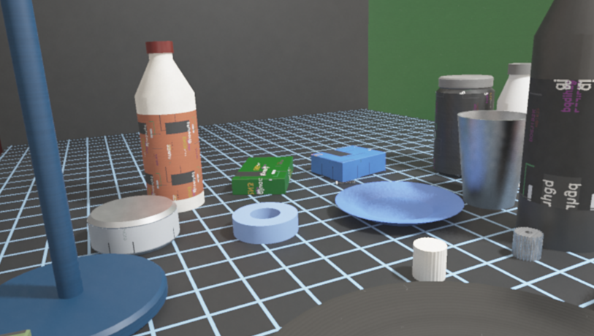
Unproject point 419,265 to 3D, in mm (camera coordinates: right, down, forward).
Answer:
(97, 77, 344)

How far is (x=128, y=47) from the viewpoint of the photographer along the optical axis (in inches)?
40.70

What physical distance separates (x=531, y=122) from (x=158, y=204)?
0.363m

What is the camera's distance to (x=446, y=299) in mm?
298

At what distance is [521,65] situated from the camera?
0.534 meters

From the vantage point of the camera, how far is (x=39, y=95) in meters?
0.281

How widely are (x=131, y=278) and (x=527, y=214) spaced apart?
352 millimetres

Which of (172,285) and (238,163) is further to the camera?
(238,163)

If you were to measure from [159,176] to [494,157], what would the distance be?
0.375 metres

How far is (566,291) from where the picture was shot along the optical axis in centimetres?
32.6

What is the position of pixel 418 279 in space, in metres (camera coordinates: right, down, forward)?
(0.097, 0.089, 0.349)

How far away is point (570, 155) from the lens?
14.41 inches

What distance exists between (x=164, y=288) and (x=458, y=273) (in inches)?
9.20

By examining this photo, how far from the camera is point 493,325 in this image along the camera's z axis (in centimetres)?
27.5

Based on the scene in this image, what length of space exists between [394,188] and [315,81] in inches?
30.45

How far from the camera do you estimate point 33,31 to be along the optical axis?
274 mm

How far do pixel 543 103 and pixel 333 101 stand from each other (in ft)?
3.098

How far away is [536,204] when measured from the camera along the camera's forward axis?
0.395 m

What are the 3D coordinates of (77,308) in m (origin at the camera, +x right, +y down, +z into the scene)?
(-0.152, 0.097, 0.303)
